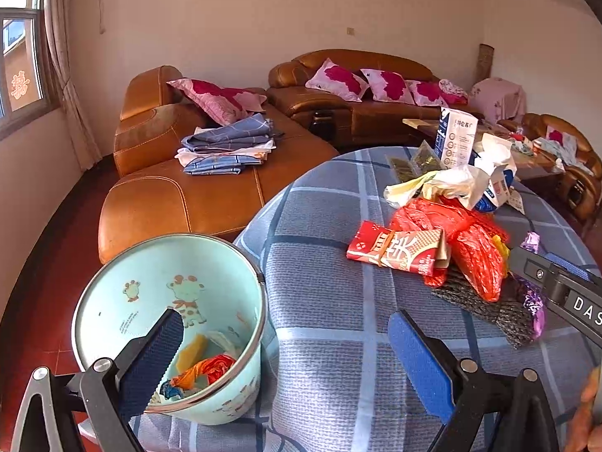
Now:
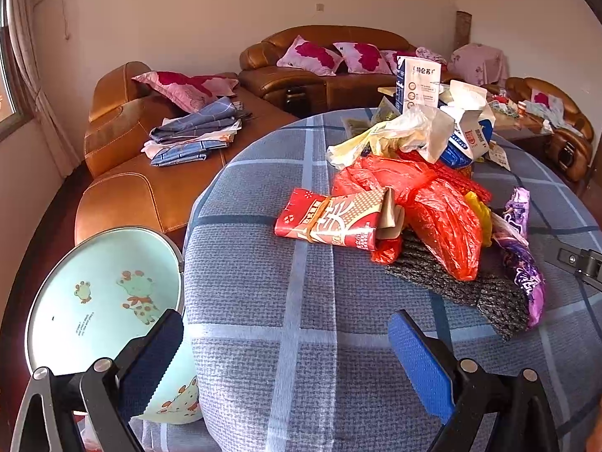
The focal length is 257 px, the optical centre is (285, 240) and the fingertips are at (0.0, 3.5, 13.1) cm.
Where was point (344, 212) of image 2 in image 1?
[408, 245]
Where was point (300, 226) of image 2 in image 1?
[371, 252]
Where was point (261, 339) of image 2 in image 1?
[349, 340]
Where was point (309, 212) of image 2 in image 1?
[377, 242]
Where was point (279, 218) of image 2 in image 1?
[351, 244]
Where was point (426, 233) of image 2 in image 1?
[464, 266]
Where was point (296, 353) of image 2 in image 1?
[376, 350]
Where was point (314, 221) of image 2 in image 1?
[384, 249]
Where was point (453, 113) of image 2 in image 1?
[486, 167]
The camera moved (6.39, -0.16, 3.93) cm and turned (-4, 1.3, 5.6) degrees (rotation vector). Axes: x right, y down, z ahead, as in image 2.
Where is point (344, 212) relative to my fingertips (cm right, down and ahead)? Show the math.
In image 1: (408, 245)
Lens distortion: too large to triangulate
Estimated depth ≈ 17.2 cm
Right of the camera = (x - centre x) * depth / focal length = (344 - 285) * 17.2 / 257 = 3.9 cm
Down from the camera = (y - centre y) * depth / focal length = (212 - 240) * 17.2 / 257 = -1.9 cm
Offset = (right, down, depth) - fingertips = (3.9, -1.9, 17.2) - (0.0, 3.5, 13.1) = (3.9, -5.4, 4.1) cm
Would the fingertips close on that exact spot? no
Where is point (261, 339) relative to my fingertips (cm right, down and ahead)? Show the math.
In image 1: (349, 340)
Lens distortion: too large to triangulate
Estimated depth ≈ 14.5 cm
Right of the camera ≈ -1.4 cm
Down from the camera ≈ 5.9 cm
Offset = (right, down, depth) - fingertips = (-1.4, 5.9, 14.5) - (0.0, 3.5, 13.1) = (-1.4, 2.4, 1.4) cm
Would the fingertips close on that exact spot? no
